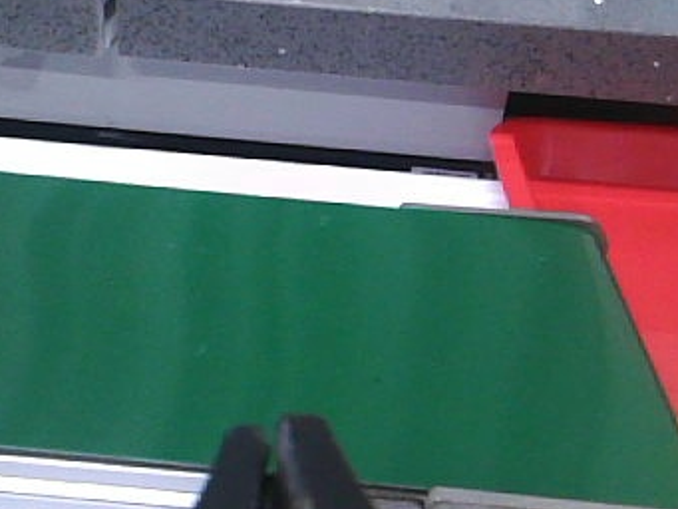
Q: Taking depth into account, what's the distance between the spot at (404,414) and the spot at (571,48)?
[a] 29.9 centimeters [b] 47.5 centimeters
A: [a]
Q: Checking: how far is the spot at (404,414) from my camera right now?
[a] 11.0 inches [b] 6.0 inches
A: [a]
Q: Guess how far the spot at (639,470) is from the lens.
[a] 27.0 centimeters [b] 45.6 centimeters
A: [a]
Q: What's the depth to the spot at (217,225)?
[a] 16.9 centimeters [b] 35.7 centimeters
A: [b]
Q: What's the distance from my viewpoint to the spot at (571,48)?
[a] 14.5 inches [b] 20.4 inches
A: [b]
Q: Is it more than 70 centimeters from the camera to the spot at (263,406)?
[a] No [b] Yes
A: [a]
